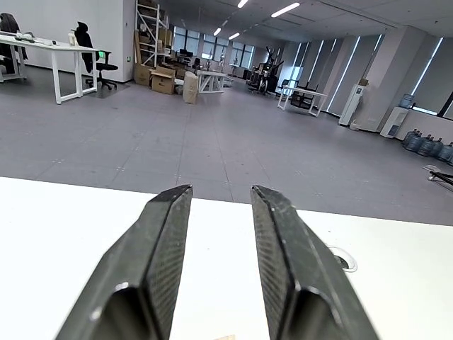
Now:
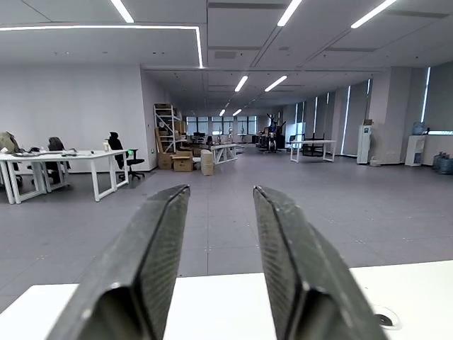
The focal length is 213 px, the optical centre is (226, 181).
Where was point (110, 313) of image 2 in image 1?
on the gripper
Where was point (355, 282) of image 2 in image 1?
on the gripper
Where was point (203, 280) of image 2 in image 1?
hidden
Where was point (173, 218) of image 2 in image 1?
on the gripper
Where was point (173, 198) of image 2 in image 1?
on the gripper
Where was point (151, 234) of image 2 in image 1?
on the gripper
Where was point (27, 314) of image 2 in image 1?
out of view
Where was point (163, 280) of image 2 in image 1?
on the gripper
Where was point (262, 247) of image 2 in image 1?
on the gripper
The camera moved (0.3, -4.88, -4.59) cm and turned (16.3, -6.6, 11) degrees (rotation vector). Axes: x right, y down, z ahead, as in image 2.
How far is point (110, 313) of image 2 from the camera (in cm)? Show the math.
Same point in image 1: it moves with the camera, so can't triangulate
Depth ~ 5.3 cm
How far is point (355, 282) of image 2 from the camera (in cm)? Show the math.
Same point in image 1: it moves with the camera, so can't triangulate
Depth ~ 5.1 cm
